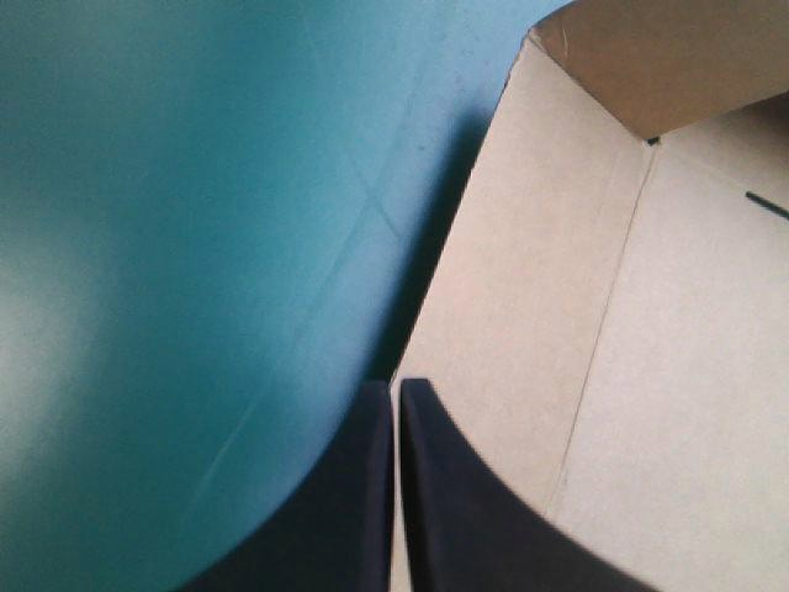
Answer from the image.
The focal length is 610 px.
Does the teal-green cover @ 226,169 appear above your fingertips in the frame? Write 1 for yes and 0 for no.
1
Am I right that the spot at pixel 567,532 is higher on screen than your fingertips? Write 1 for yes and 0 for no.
0
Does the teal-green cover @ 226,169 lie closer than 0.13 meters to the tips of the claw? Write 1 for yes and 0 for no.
0
